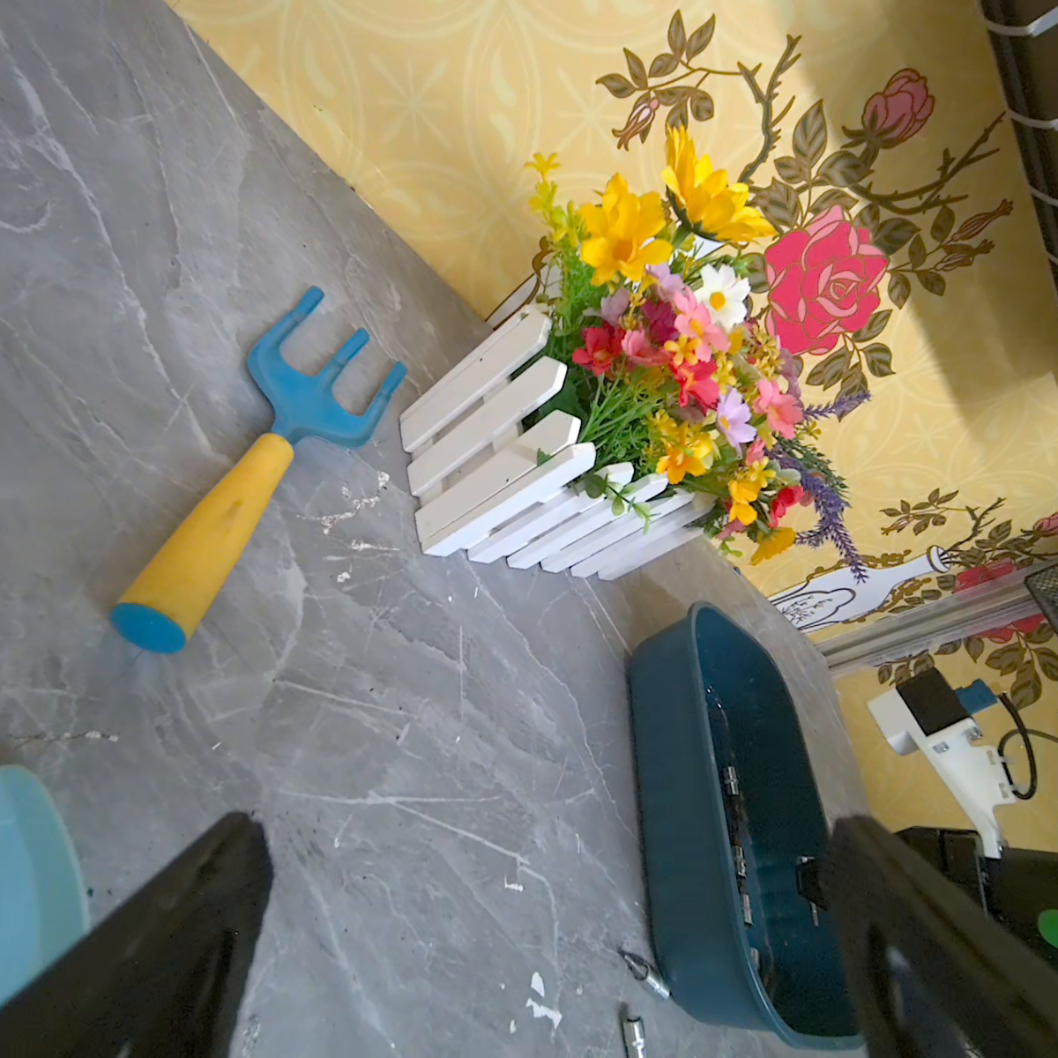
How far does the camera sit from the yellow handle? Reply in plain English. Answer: In this image, the depth of the yellow handle is roughly 7.8in.
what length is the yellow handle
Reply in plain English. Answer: Lengthwise, the yellow handle comes in at around 3.9in.
